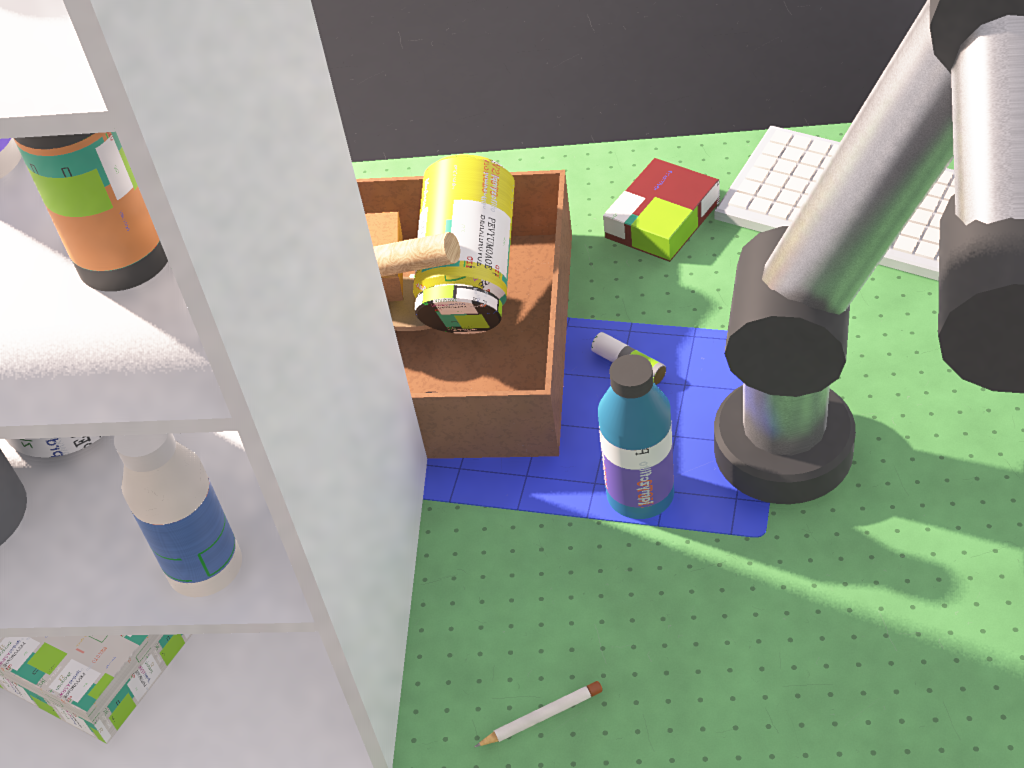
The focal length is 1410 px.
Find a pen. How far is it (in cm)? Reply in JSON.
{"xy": [542, 713], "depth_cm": 96.2}
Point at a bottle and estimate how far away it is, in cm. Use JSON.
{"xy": [636, 440], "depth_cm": 99.8}
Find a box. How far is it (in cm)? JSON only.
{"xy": [661, 209], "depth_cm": 125.6}
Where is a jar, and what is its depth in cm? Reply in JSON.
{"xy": [482, 238], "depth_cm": 112.9}
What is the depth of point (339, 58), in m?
2.863
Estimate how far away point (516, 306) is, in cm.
123.0
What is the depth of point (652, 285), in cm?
123.5
